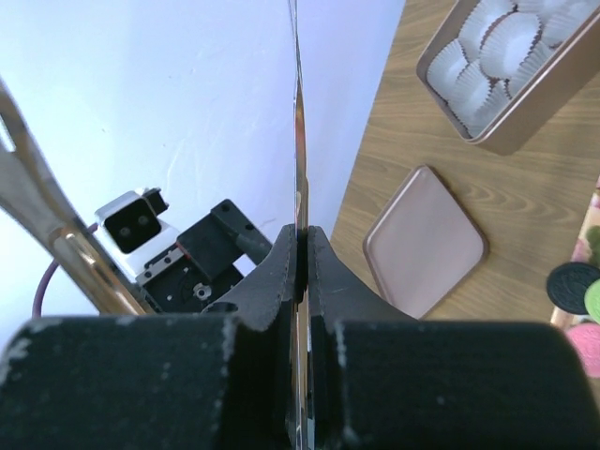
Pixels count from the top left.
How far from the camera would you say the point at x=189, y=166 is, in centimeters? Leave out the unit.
65.8
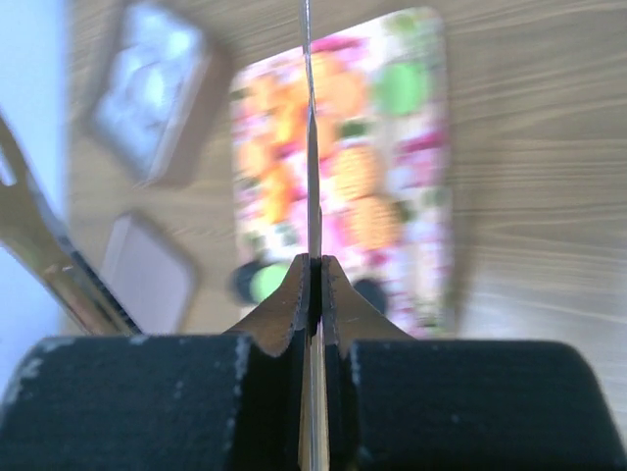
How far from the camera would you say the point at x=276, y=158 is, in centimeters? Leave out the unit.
41.3
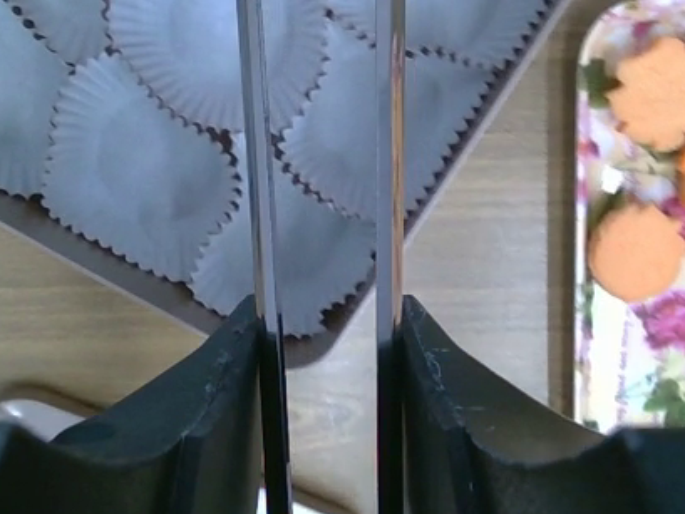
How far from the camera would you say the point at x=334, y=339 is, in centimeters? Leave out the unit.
23.0
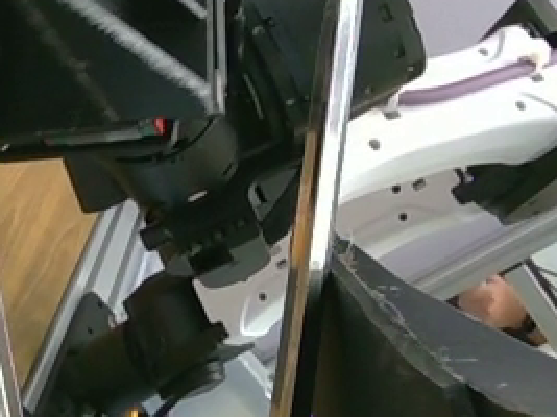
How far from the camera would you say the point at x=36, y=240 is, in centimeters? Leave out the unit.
72.0
